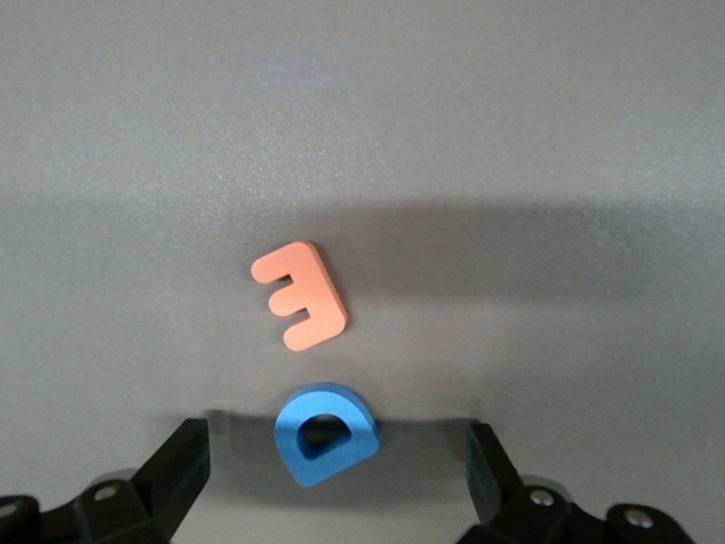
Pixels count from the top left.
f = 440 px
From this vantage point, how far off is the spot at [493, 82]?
around 131 mm

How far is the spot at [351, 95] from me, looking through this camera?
around 134 mm

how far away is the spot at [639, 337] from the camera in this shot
around 139 mm

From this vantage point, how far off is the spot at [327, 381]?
around 147 mm

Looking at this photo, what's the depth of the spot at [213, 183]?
around 140 mm

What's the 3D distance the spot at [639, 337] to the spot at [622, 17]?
around 96 mm

